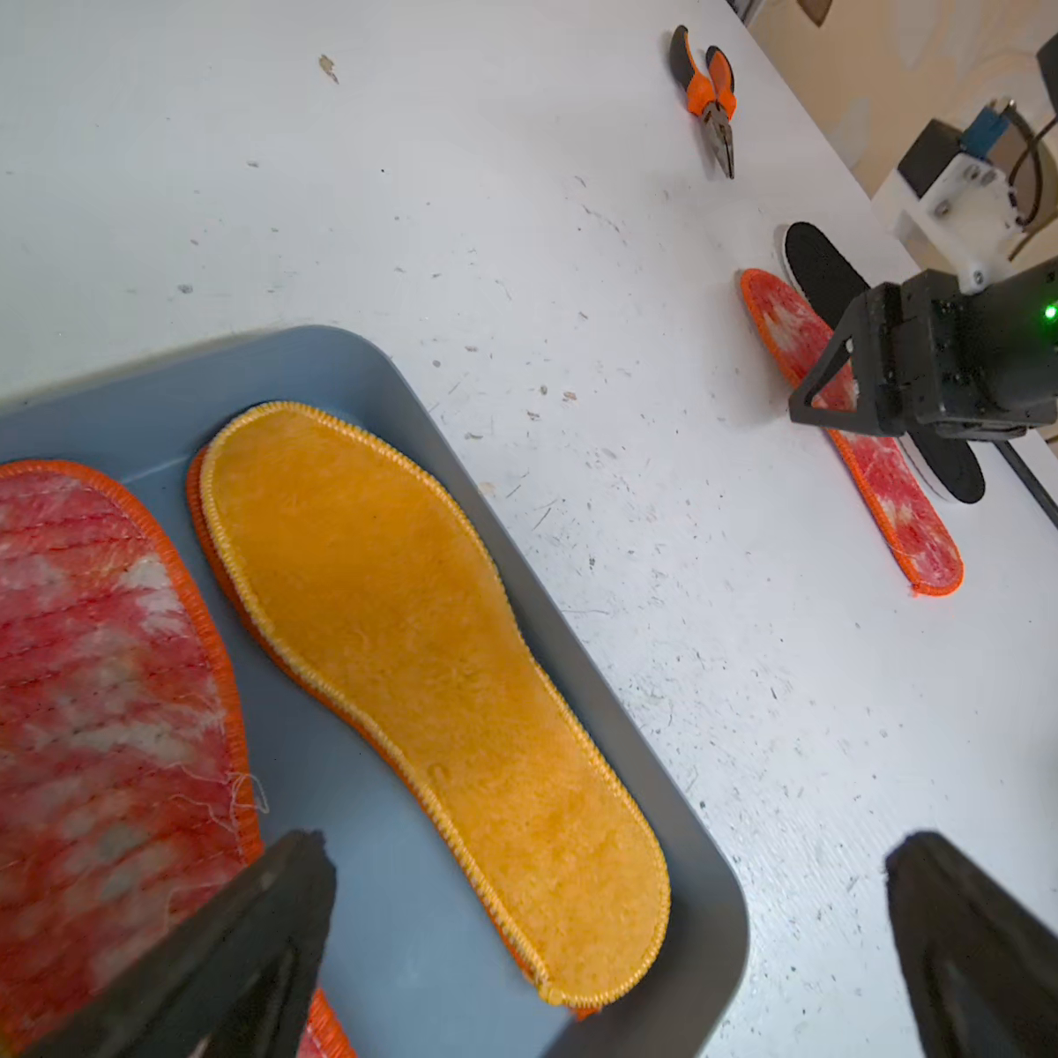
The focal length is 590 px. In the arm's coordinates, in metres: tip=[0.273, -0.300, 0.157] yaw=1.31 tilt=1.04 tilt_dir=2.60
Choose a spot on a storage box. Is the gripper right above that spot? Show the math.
Storage box: pixel (137, 411)
Where the gripper would land: (455, 866)
Error right in the image ~ -0.124 m
Error up in the image ~ 0.124 m
Image right, in the arm's axes = (cos(yaw), sin(yaw)) = (cos(1.31), sin(1.31)) = (0.258, 0.966)
Image up, in the arm's axes = (-sin(yaw), cos(yaw)) = (-0.966, 0.258)
Move = error right * image right + error up * image up = -0.124 * (0.258, 0.966) + 0.124 * (-0.966, 0.258) = (-0.152, -0.088) m
New position = tip + move = (0.273, -0.300) + (-0.152, -0.088) = (0.121, -0.388) m
Length of the move = sqrt((-0.152)**2 + (-0.088)**2) = 0.176 m
Lined up (within 0.02 m)? 0.176 >= 0.02, so no
